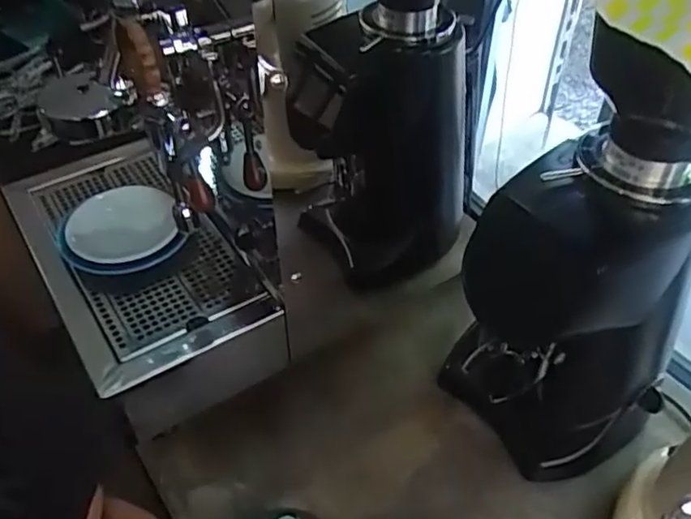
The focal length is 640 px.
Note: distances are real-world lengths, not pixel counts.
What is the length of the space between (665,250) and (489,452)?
0.33m

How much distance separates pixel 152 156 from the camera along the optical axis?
3.116 ft

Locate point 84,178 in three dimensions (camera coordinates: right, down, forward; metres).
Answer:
(-0.381, -0.119, 0.941)

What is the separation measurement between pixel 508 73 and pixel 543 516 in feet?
4.27

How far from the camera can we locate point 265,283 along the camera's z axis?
0.76 metres

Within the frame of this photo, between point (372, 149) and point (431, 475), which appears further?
point (372, 149)

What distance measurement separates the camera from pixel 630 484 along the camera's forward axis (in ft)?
2.32

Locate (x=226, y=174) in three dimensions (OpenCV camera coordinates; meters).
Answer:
(-0.155, -0.111, 0.843)

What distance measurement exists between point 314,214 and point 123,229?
0.34m

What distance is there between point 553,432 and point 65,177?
29.68 inches

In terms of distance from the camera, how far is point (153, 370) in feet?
2.23

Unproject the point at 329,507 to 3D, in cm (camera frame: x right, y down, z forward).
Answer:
(-1.8, 27.7, 72.0)

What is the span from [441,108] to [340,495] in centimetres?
52.9

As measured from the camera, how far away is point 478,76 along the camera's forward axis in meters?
1.61

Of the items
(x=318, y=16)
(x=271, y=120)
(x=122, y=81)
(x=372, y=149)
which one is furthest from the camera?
(x=271, y=120)

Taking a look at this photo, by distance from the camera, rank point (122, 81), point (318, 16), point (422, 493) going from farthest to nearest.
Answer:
point (318, 16)
point (422, 493)
point (122, 81)

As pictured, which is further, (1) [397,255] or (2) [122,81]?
(1) [397,255]

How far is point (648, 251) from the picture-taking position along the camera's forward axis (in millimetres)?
555

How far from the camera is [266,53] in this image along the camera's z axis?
96.4cm

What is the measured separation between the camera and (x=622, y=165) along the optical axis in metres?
0.57

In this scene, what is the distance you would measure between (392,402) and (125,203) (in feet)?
1.42

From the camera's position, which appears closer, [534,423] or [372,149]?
[534,423]

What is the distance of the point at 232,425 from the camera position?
79.9 centimetres
